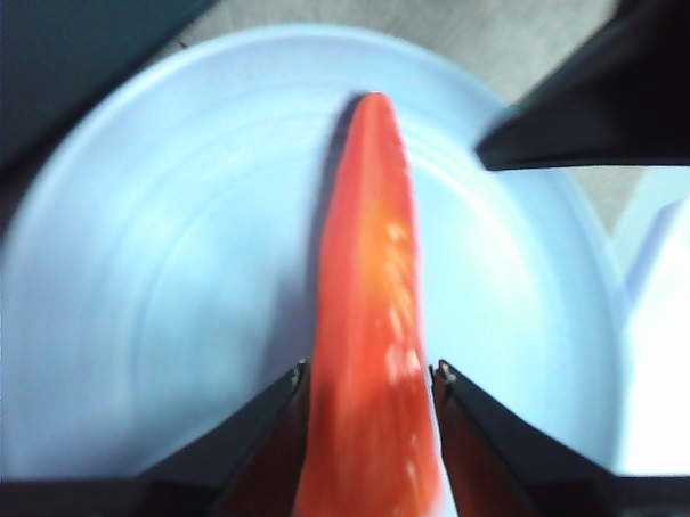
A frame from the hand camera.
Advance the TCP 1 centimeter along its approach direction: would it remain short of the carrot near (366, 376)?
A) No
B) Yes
B

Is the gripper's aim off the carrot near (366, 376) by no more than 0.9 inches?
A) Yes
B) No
A

